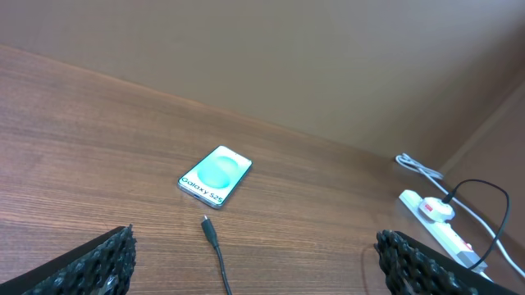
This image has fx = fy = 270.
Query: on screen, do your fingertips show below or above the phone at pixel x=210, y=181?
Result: In the picture, the fingertips are below the phone at pixel x=210, y=181.
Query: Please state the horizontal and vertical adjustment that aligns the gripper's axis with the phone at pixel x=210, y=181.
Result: To line the gripper up with the phone at pixel x=210, y=181 in its own frame, it should move 0.076 m left and 0.141 m down.
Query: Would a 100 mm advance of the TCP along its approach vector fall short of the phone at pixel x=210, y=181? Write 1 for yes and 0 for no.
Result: 1
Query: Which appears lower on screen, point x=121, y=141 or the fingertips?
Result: In the frame, the fingertips appear lower than point x=121, y=141.
